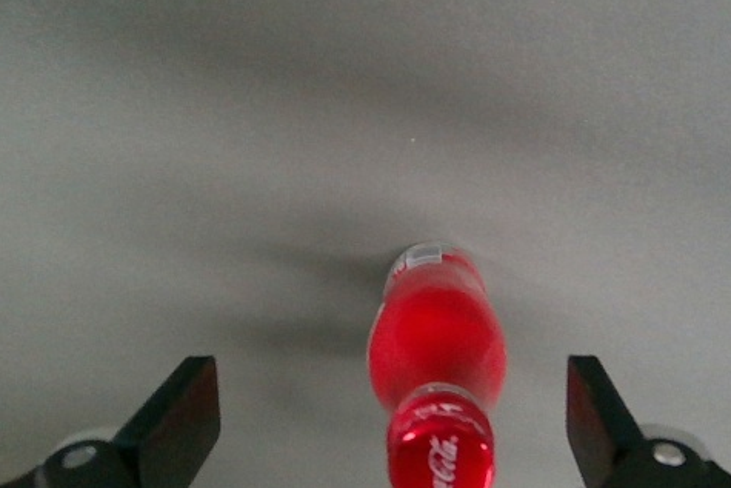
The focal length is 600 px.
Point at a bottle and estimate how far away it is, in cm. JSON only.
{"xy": [437, 359], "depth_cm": 18.6}
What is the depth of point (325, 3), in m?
0.321
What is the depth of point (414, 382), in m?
0.180
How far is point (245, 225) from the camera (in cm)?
32.4
